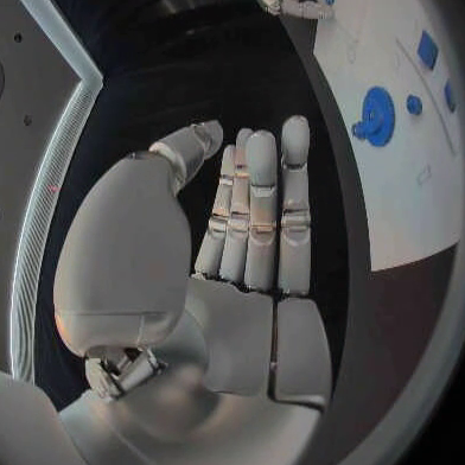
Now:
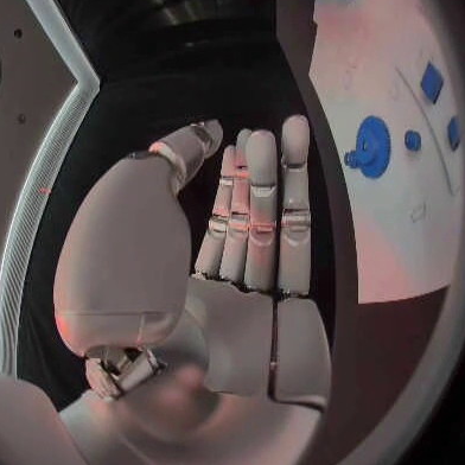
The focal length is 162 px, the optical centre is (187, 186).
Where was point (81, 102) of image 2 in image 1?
[85, 99]
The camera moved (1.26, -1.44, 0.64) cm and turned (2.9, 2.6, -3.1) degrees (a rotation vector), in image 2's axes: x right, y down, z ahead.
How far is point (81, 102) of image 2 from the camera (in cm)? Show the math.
In image 1: (85, 99)
Lens distortion: too large to triangulate
Depth by eye ≈ 128.7 cm
